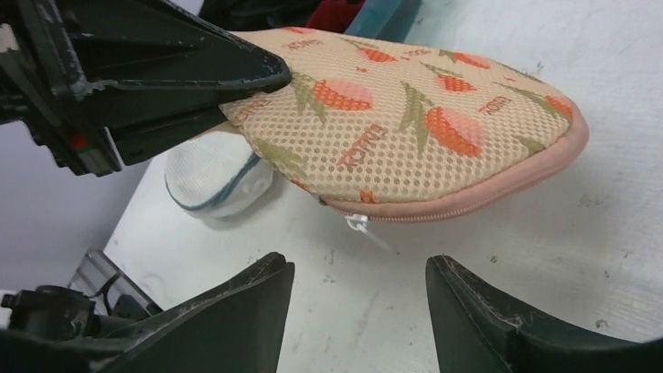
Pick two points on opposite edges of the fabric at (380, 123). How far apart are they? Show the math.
Actual size ≈ 12.4 cm
Opposite edges: (238, 102), (544, 149)
Size in the image = √((544 - 238)² + (149 - 102)²) = 310 px
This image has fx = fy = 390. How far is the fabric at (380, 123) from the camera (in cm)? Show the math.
Depth = focal length · actual size / size in the image = 390 · 12.4 / 310 = 15.6 cm
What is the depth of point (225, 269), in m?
0.45
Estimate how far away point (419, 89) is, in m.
0.17
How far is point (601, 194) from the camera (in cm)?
26.0
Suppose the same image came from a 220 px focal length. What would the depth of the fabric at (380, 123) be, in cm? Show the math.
Depth = focal length · actual size / size in the image = 220 · 12.4 / 310 = 8.8 cm
